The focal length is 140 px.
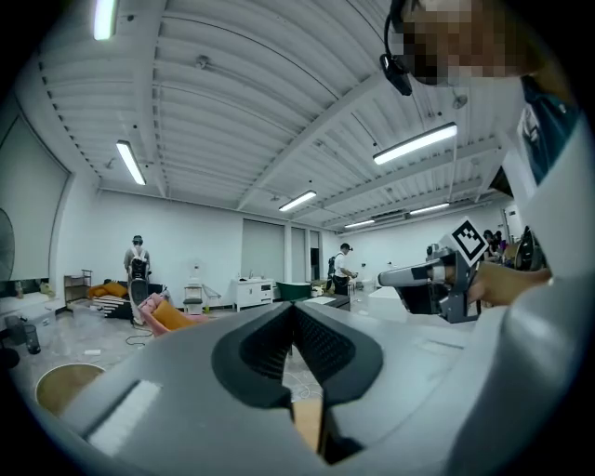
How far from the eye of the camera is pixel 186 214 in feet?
10.184

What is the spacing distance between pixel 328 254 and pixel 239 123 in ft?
17.964

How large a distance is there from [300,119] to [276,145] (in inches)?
22.13

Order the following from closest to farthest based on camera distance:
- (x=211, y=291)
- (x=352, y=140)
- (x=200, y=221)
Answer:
(x=352, y=140)
(x=211, y=291)
(x=200, y=221)

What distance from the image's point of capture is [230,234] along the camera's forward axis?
3794 millimetres

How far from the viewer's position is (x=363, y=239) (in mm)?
5842

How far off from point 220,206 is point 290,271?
10.097 feet

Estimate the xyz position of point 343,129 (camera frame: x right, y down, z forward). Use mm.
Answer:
(661, -1442, 1569)

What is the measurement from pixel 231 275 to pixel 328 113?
158.19 inches

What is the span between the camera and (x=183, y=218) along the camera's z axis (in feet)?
10.000

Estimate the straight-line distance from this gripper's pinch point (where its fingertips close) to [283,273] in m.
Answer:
4.843

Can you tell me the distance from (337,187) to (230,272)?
358.0 cm

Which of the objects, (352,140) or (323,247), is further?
(323,247)

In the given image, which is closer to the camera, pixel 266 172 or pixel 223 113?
pixel 223 113

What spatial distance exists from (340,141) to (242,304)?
12.960 feet

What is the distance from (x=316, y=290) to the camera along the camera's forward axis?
6.416ft

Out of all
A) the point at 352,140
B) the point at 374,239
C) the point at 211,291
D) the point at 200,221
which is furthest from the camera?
the point at 374,239

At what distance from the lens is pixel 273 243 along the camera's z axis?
15.546ft

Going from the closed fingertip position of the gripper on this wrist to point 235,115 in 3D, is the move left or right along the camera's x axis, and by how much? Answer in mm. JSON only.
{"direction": "left", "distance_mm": 716}

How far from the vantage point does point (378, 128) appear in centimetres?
147.3

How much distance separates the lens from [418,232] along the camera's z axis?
423.1 cm

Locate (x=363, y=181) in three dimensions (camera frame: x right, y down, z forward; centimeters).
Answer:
(153.3, -122.3, 284.3)

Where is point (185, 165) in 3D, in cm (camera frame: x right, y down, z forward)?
(-198.8, -130.2, 201.1)

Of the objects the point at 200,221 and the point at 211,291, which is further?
the point at 200,221

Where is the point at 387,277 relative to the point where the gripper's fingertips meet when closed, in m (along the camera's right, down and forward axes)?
(0.138, 0.012, 0.083)

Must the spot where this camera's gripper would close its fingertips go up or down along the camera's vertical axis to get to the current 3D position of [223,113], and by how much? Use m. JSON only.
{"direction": "up", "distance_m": 1.516}

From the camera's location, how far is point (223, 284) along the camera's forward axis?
3427 mm
